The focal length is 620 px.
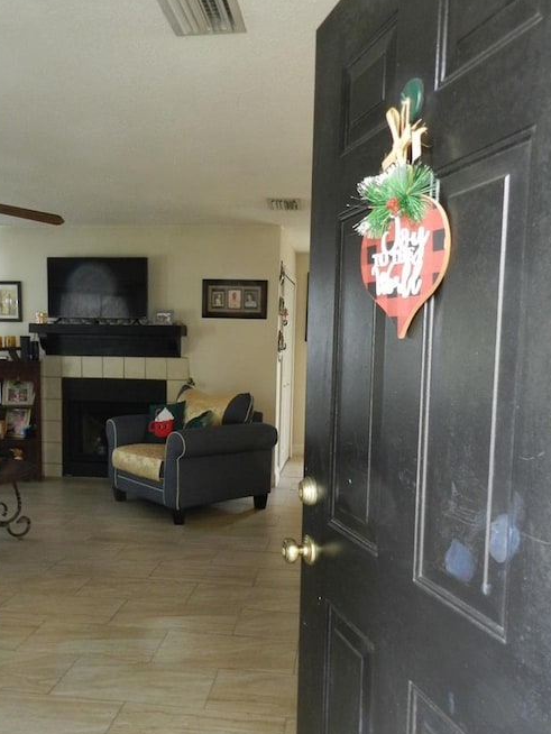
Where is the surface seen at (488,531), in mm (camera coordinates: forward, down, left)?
(782, 210, -271)

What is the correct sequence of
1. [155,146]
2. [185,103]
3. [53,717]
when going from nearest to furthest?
[53,717], [185,103], [155,146]

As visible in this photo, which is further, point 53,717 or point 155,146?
point 155,146

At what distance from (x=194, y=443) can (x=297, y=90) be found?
2.53 meters

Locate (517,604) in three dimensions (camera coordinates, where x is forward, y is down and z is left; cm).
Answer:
(72, 28, -29)

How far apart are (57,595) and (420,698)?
272 cm

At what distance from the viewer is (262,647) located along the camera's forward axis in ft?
8.70

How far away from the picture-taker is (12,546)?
3.96 meters

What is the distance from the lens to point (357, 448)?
1.16 metres

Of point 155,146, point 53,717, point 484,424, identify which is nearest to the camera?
point 484,424

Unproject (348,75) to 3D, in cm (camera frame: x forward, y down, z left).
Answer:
(122, -55, -14)

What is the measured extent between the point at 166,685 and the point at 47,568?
1552 mm

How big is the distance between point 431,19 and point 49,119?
2.80 metres

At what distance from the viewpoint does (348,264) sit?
1.21 m

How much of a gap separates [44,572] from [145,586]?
0.65 m

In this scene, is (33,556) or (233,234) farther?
(233,234)

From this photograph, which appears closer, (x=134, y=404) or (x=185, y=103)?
(x=185, y=103)

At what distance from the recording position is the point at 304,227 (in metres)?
6.00

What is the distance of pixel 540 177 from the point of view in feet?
2.36

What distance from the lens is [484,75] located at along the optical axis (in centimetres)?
82

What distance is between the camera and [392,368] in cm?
103

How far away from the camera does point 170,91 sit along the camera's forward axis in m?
2.86

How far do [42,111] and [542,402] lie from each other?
3118 millimetres
